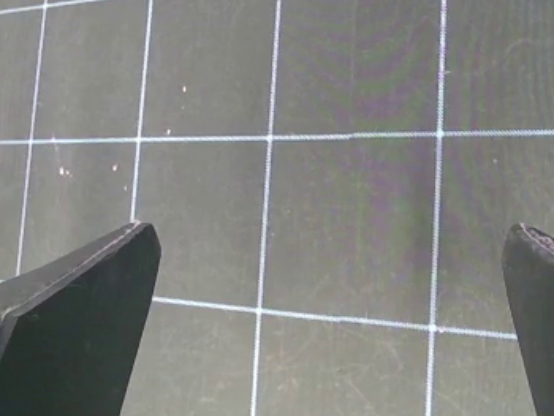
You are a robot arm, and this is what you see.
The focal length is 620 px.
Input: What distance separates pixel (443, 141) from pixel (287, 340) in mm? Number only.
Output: 151
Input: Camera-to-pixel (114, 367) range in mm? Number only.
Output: 129
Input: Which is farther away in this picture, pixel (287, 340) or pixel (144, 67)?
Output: pixel (144, 67)
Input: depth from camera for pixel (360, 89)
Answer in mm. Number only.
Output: 366
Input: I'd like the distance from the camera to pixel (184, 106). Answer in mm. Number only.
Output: 425
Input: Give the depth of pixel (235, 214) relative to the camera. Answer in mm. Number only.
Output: 402
